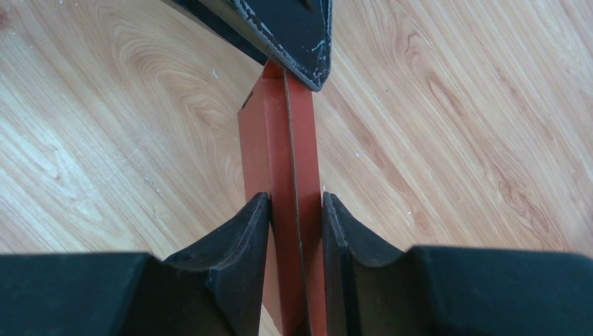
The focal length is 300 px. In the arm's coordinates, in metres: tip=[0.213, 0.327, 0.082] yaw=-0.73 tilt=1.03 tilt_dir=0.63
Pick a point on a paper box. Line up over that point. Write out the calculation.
Paper box: at (284, 140)
Going straight down, the gripper lands at: (281, 202)
Offset right in the picture ≈ -0.002 m
Offset up in the picture ≈ 0.029 m
Picture right, in the arm's axes = (cos(yaw), sin(yaw)) = (cos(-0.73), sin(-0.73)) = (0.745, -0.667)
Picture up, in the arm's axes = (-sin(yaw), cos(yaw)) = (0.667, 0.745)
Move = offset right * picture right + offset up * picture up = -0.002 * (0.745, -0.667) + 0.029 * (0.667, 0.745) = (0.018, 0.023) m
Target = tip + move = (0.213, 0.327) + (0.018, 0.023) = (0.231, 0.350) m
Length of the move = sqrt(0.018^2 + 0.023^2) = 0.029 m
Already lined up (within 0.02 m)? 0.029 >= 0.02, so no
